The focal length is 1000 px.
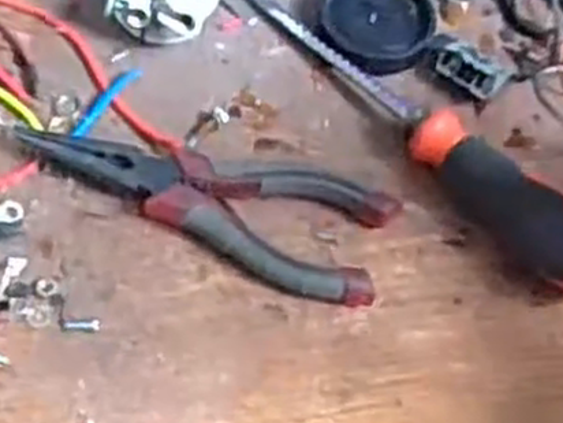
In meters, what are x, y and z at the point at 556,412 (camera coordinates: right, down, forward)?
(0.104, 0.076, 0.388)

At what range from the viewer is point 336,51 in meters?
0.460

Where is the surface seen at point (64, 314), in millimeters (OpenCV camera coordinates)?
(-84, 40, 387)

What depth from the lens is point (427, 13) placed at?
0.471 metres

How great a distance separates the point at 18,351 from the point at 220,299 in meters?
0.080

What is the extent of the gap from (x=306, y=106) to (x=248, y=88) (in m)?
0.027

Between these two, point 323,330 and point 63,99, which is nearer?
point 323,330

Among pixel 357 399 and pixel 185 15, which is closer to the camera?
pixel 357 399

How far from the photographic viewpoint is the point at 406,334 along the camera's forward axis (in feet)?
1.300

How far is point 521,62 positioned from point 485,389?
6.37 inches

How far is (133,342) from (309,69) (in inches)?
6.09

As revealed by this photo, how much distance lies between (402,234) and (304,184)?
1.86 inches

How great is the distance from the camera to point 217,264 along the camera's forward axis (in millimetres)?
405

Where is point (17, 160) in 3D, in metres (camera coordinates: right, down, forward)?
(-0.112, -0.021, 0.420)

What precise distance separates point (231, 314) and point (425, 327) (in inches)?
3.01

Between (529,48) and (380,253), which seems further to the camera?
(529,48)

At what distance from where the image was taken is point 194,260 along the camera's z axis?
0.405m

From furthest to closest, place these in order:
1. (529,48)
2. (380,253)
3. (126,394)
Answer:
1. (529,48)
2. (380,253)
3. (126,394)

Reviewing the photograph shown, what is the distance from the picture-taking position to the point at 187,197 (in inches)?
15.71

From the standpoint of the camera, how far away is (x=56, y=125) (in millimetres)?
429

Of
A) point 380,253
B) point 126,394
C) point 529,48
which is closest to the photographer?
point 126,394

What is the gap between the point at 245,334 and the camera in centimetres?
39.1

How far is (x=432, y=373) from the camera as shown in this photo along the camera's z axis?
391 millimetres
